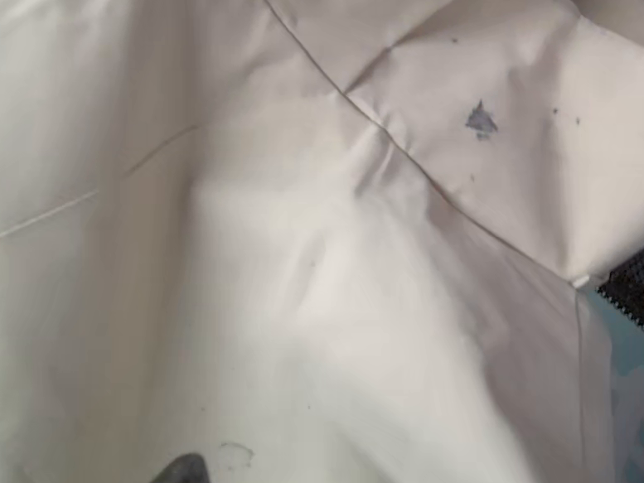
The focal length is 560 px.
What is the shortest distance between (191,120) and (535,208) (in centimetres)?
9.8

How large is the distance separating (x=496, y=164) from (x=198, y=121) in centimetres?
8.3

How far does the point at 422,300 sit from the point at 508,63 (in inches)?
2.69

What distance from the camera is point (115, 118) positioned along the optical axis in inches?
6.01

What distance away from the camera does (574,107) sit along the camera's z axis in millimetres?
149

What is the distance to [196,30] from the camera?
0.150 metres

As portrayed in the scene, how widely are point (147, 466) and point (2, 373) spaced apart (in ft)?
0.150

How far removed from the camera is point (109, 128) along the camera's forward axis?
0.154m

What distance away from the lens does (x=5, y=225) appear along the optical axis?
0.518 feet

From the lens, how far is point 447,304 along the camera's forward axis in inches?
5.36

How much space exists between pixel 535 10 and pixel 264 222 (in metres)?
0.097

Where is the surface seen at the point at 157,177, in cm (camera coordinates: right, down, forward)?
(-4.2, -1.7, 16.5)

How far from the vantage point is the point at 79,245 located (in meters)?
0.163

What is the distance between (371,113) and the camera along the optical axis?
15.3cm

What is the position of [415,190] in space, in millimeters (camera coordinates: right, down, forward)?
(26, -13, 149)

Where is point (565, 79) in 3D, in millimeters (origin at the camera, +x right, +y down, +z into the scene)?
(72, -45, 149)

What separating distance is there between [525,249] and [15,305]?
132 millimetres

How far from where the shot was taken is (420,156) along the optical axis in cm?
15.0
